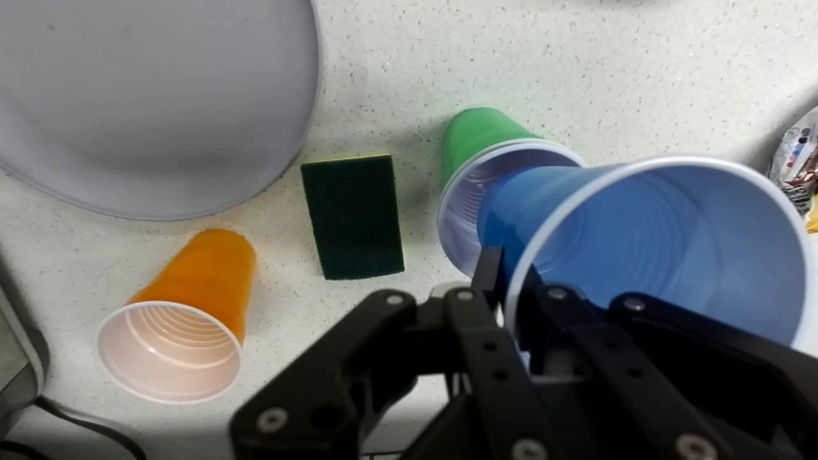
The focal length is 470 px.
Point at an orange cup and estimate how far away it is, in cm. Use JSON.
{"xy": [171, 337], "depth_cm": 35.4}
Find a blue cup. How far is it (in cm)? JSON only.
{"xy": [671, 227], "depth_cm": 19.0}
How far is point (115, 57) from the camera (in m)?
0.322
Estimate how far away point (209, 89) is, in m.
0.336
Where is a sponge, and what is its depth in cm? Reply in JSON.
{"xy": [347, 184], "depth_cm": 36.7}
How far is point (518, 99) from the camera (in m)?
0.357
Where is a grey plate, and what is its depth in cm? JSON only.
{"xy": [160, 88], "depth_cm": 33.4}
